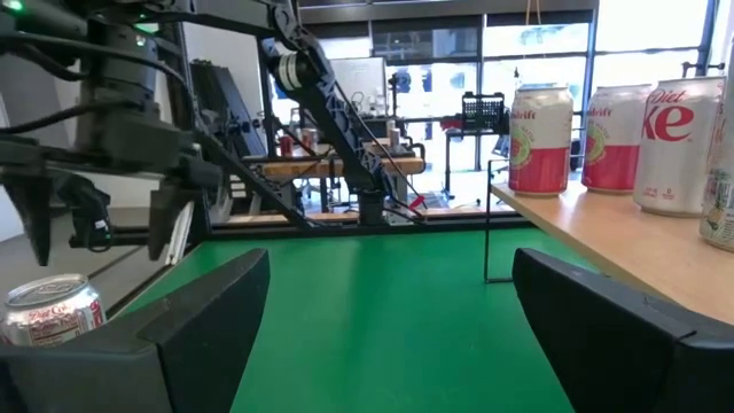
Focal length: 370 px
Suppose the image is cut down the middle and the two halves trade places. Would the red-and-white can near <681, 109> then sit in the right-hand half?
No.

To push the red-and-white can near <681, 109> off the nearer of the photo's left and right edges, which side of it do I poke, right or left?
Left.

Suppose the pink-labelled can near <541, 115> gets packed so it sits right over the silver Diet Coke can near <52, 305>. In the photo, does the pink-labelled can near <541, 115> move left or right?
Left.

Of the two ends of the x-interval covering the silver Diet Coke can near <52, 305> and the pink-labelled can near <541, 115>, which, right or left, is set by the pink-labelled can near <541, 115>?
Right.

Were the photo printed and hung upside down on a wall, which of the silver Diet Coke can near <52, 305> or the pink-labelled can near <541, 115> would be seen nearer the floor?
The pink-labelled can.

